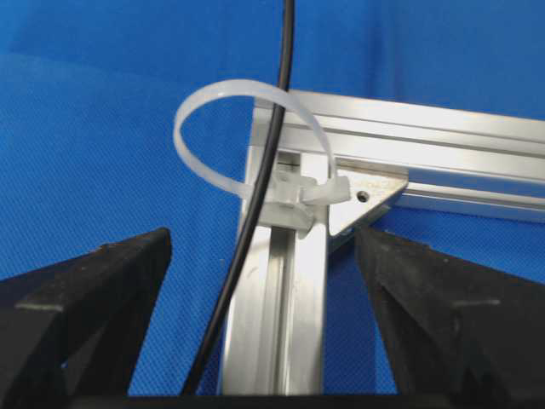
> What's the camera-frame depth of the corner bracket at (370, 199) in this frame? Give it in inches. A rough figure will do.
7
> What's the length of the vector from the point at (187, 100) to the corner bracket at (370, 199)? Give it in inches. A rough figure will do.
3
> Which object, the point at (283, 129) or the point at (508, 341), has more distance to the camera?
point at (283, 129)
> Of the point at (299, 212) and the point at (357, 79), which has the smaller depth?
point at (299, 212)
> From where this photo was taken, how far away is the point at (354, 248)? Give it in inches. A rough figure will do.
8
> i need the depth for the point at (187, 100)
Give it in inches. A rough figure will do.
5
